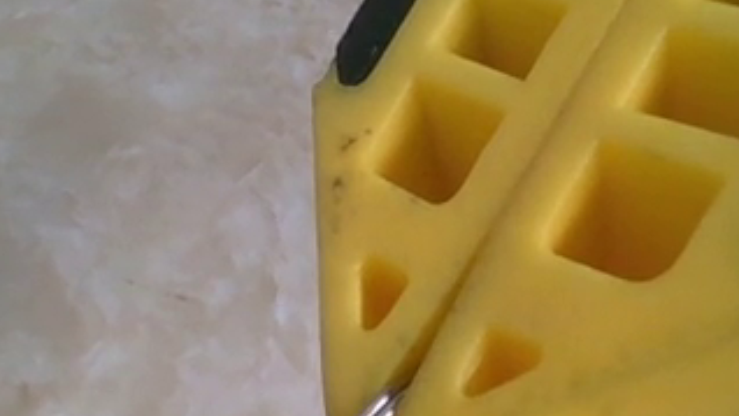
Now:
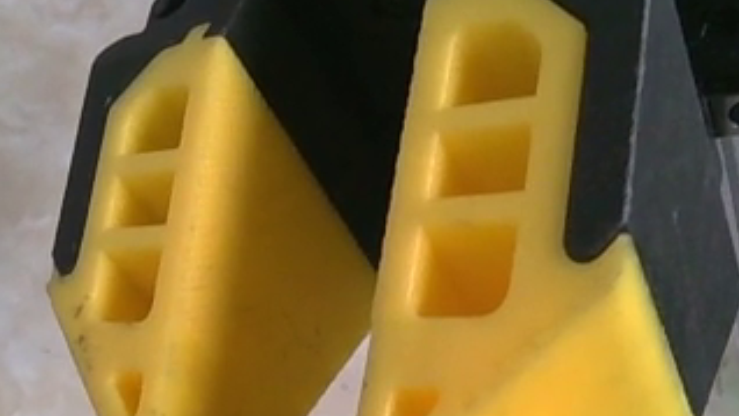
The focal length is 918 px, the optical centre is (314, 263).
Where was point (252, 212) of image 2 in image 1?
moved
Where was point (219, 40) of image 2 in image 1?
moved
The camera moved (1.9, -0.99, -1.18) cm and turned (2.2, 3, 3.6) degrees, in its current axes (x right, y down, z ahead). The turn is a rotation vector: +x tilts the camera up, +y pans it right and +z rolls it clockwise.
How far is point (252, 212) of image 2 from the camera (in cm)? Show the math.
In image 1: it moved, so can't triangulate
Depth ≈ 12.7 cm
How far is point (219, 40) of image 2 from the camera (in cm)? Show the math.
In image 1: it moved, so can't triangulate
Depth ≈ 12.4 cm
